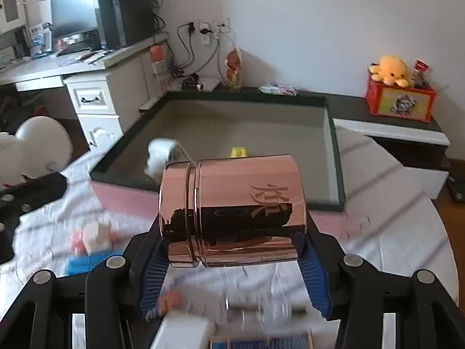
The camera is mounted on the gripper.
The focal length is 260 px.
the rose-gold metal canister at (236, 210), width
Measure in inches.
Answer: ~2 in
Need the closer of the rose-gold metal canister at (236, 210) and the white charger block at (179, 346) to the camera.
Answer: the rose-gold metal canister
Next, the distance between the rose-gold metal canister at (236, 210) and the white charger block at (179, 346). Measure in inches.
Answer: ~6 in
